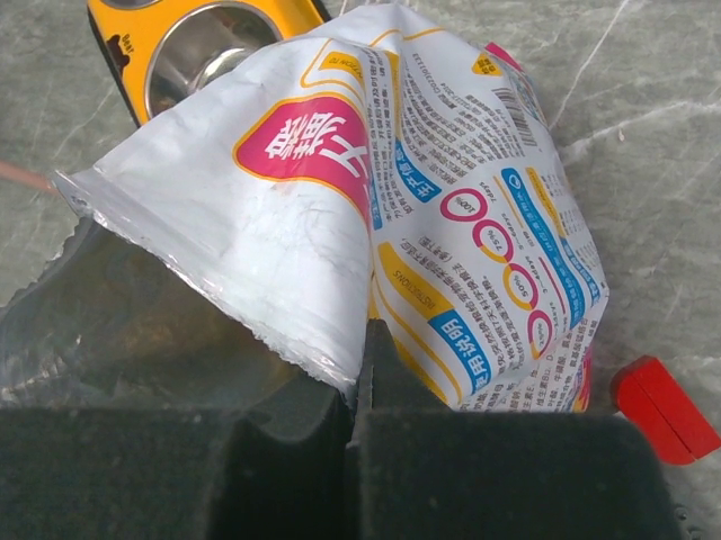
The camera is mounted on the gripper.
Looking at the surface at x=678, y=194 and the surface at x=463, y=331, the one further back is the surface at x=678, y=194.
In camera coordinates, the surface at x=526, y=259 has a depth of 21.5 centimeters.
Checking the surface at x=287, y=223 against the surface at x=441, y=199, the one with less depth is the surface at x=287, y=223.
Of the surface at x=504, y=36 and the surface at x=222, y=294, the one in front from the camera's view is the surface at x=222, y=294.
